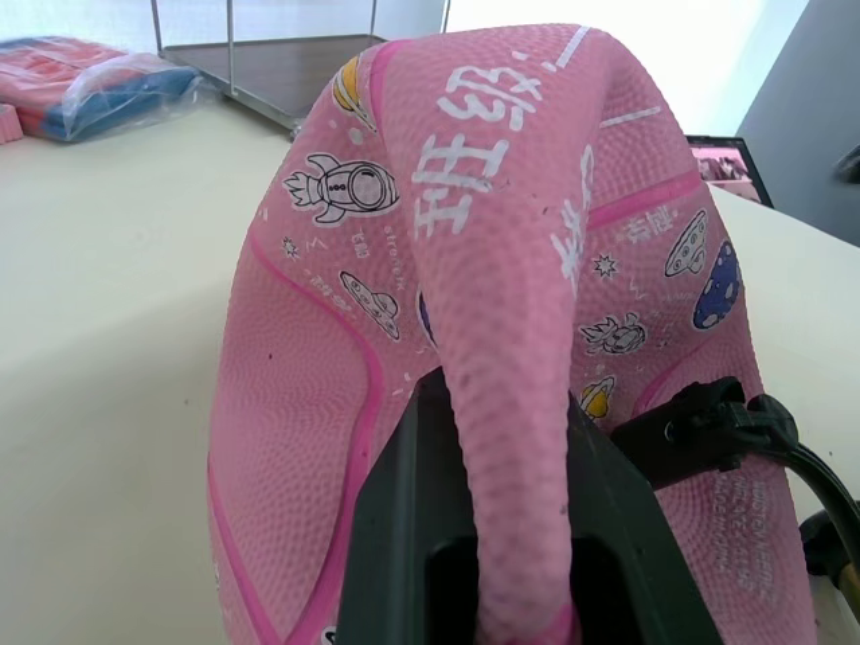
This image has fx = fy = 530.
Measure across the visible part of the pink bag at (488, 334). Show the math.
Actual span ≈ 13.6 cm
Opposite edges: (226, 334), (749, 334)
Span in the image = 749 - 226 = 523 px
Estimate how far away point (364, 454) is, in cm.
11.5
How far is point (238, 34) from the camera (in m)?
0.544
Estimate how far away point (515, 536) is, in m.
0.056
